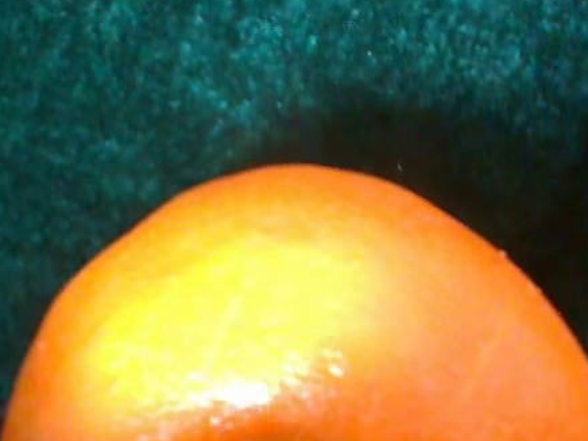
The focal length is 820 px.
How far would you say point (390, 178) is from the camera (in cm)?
14.1

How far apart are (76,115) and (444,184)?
6.5 cm

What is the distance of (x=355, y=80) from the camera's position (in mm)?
142

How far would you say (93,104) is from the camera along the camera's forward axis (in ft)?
0.475

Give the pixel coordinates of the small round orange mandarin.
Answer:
(310, 372)

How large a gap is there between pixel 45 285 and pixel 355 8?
0.238 feet

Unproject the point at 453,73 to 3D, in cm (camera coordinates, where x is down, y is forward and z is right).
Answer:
(-2.5, 14.1, 2.7)

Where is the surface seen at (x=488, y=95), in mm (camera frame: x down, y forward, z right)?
(-21, 141, 33)

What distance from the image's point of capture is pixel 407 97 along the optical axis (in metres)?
0.142

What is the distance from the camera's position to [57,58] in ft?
0.478

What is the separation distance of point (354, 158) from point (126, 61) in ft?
0.143

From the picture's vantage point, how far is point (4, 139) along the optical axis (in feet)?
0.477

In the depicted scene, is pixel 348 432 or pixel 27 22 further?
pixel 27 22

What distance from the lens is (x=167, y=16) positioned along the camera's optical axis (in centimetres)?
14.5

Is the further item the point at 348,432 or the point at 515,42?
the point at 515,42

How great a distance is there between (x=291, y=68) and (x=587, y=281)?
0.061 m

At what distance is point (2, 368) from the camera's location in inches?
5.62
